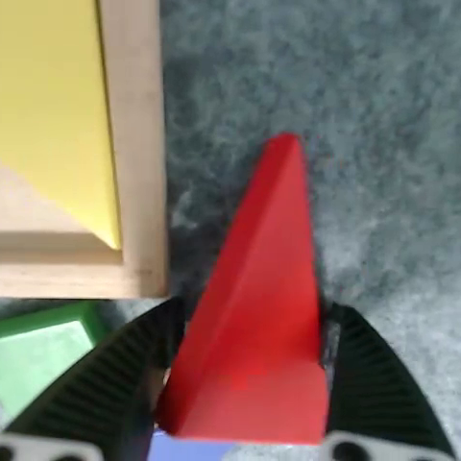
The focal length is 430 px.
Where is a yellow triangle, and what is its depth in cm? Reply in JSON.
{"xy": [11, 69], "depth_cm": 8.7}
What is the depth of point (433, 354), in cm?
12.7
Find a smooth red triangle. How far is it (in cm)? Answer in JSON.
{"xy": [247, 379], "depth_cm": 10.3}
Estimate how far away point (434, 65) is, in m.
0.10
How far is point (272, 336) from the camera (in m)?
0.10
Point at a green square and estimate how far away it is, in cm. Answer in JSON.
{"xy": [21, 352], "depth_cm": 11.7}
